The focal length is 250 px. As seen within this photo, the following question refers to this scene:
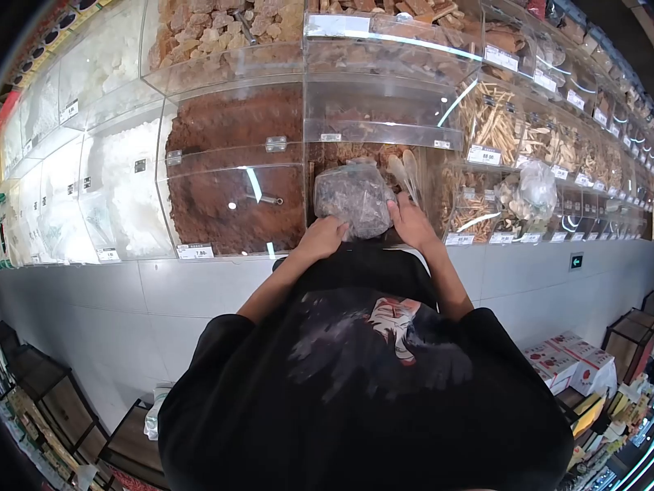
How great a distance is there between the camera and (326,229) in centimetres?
48.6

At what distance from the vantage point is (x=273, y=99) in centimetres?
48.0

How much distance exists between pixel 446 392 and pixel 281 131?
1.721 feet

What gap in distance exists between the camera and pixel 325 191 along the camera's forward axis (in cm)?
54.5

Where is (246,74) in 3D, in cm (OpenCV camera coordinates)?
(-17.8, -36.2, 42.8)

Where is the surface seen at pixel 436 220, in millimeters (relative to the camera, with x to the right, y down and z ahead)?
(320, -74, 691)

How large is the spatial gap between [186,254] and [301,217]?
29.9 cm

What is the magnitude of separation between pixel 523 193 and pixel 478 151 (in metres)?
0.188

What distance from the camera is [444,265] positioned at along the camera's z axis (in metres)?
0.449

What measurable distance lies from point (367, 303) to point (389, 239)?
1.151ft

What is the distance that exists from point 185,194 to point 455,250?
148.3cm

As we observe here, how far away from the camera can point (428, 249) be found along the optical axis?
1.537 ft

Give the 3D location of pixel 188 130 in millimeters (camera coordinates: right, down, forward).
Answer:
(-321, -261, 474)

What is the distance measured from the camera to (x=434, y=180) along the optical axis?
683 mm

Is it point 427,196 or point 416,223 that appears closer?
point 416,223

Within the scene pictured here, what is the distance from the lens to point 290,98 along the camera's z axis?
0.490 meters

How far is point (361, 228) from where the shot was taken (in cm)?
56.4

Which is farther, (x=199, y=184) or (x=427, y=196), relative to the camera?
(x=427, y=196)

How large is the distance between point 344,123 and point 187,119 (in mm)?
418

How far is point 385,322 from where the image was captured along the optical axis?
277 millimetres

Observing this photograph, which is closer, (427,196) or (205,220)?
(205,220)
